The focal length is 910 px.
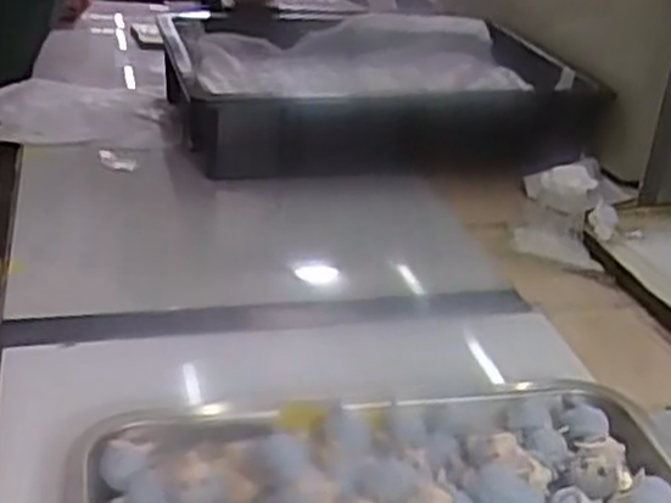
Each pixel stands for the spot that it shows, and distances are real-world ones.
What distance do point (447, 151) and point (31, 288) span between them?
0.516 meters

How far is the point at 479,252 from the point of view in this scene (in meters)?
0.880

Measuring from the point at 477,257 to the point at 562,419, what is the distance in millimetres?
319

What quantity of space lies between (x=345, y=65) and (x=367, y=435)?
0.727 meters

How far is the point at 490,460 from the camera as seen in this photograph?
0.507 m

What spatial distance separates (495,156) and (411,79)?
10.65 inches

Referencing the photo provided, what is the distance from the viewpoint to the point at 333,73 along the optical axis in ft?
3.852

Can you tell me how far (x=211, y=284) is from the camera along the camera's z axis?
3.396 ft

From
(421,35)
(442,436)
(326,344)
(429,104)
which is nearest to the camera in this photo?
(442,436)

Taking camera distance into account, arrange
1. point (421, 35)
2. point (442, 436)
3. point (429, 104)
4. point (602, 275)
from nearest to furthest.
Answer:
point (442, 436) < point (602, 275) < point (429, 104) < point (421, 35)

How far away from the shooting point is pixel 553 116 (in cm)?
94.7

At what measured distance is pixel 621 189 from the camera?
1002 millimetres

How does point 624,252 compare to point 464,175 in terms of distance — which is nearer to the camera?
point 624,252

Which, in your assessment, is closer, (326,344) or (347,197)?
(326,344)

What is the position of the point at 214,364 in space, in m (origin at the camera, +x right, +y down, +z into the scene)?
(-0.086, 0.081, 0.656)

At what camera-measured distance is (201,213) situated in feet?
3.205

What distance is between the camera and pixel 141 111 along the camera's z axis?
3.310 ft

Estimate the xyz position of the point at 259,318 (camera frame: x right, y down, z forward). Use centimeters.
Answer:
(-5.6, 4.9, 67.7)

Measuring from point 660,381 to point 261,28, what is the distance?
0.744m

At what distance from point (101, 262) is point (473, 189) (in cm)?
43.5

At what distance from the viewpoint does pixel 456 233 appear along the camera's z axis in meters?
0.891

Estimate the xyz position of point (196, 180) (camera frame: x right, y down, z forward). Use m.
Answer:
(-0.143, -0.073, 0.944)
